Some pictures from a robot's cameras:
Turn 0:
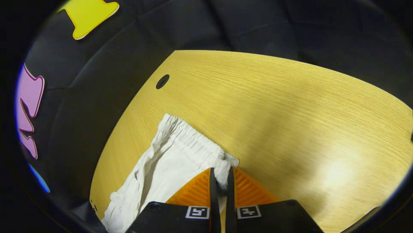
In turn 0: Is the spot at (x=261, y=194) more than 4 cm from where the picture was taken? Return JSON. {"estimate": true}
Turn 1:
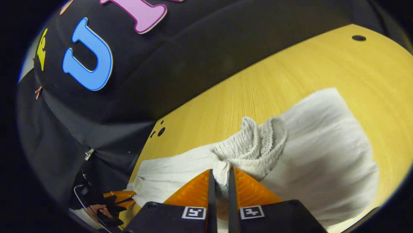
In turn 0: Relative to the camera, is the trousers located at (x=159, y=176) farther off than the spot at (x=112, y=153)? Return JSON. {"estimate": false}
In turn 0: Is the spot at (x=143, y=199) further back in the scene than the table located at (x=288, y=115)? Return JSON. {"estimate": true}
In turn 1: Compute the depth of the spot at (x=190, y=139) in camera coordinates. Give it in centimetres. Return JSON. {"estimate_cm": 37.1}
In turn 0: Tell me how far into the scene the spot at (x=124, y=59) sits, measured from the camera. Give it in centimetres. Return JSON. {"estimate_cm": 33.1}
